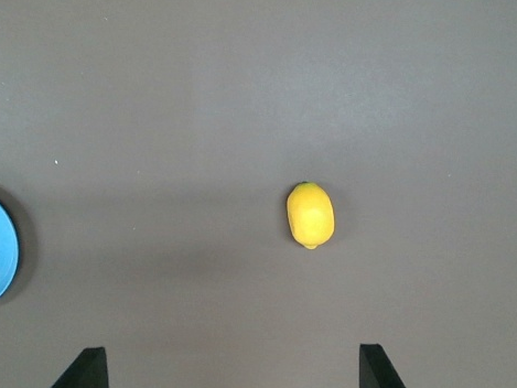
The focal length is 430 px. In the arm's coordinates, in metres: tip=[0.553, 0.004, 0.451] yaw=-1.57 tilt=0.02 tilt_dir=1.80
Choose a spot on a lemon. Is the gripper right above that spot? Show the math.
Lemon: pixel (309, 206)
Where the gripper would land: (258, 201)
Offset right in the image ~ 0.066 m
Offset up in the image ~ 0.001 m
Image right, in the arm's axes = (cos(yaw), sin(yaw)) = (cos(-1.57), sin(-1.57)) = (0.001, -1.000)
Image up, in the arm's axes = (-sin(yaw), cos(yaw)) = (1.000, 0.001)
Move = offset right * image right + offset up * image up = 0.066 * (0.001, -1.000) + 0.001 * (1.000, 0.001) = (0.001, -0.066) m
New position = tip + move = (0.553, 0.004) + (0.001, -0.066) = (0.554, -0.062) m
Distance to move = sqrt(0.001**2 + (-0.066)**2) = 0.066 m
Lined up (within 0.02 m)? 0.066 >= 0.02, so no
